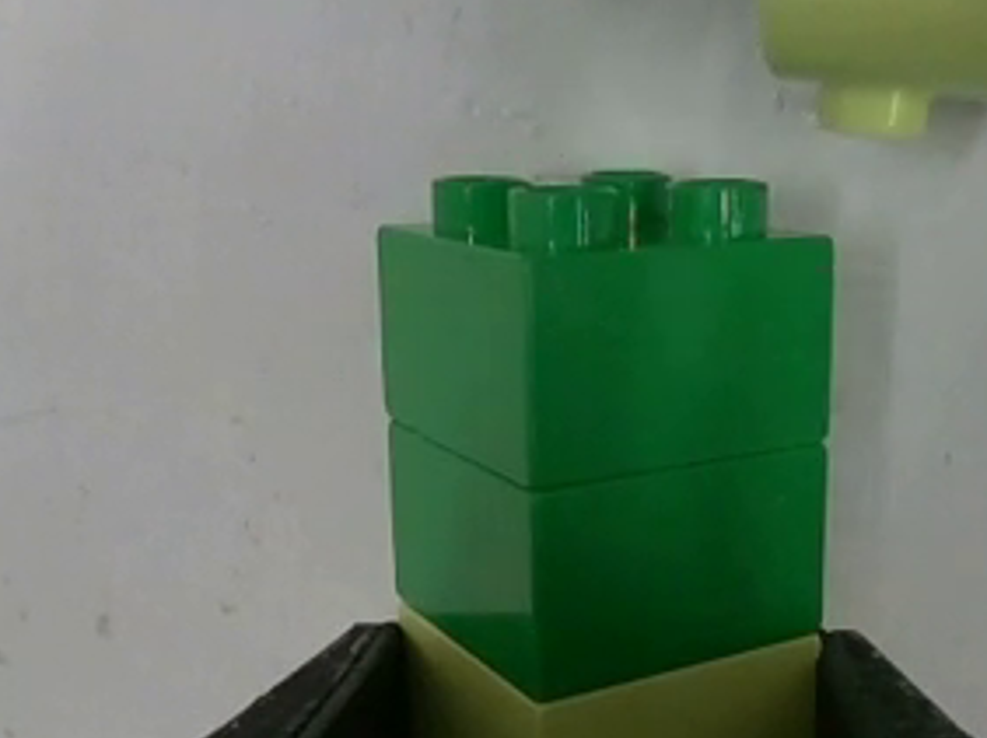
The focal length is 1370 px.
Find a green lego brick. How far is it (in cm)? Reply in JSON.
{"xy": [659, 348], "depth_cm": 11.4}
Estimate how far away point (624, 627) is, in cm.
12.0
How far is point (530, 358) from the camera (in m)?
0.109
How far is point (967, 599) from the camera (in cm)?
15.8
